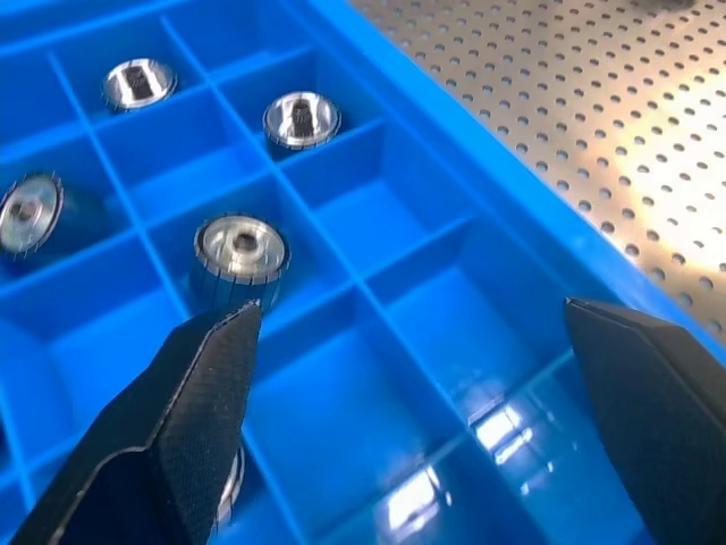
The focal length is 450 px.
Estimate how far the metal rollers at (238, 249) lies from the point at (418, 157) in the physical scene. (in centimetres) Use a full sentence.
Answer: The straight-line distance between the point at (418, 157) and the metal rollers at (238, 249) is 7.7 centimeters.
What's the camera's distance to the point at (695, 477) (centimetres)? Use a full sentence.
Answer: The picture puts the point at (695, 477) at a depth of 6.3 centimeters.
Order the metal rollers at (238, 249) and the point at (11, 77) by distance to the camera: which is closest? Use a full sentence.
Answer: For the metal rollers at (238, 249) versus the point at (11, 77), closer to the camera is the metal rollers at (238, 249).
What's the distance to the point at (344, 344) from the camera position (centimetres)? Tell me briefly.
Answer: The depth of the point at (344, 344) is 16.8 centimeters.
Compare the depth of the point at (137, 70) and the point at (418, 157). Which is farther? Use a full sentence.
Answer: Measured from the camera, the farther of the point at (137, 70) and the point at (418, 157) is the point at (137, 70).
